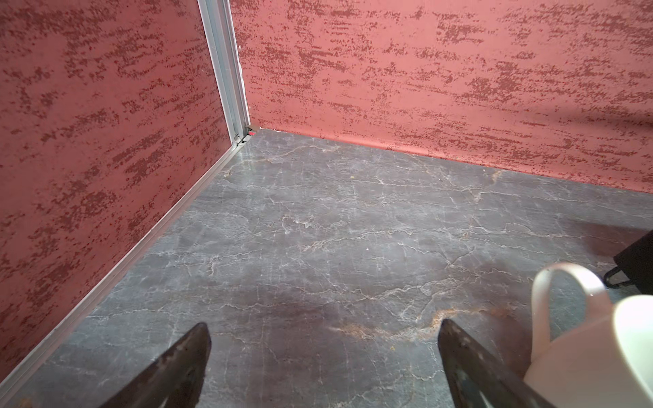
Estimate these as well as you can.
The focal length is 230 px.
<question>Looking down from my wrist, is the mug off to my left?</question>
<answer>No</answer>
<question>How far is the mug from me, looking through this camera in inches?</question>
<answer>4.5 inches</answer>
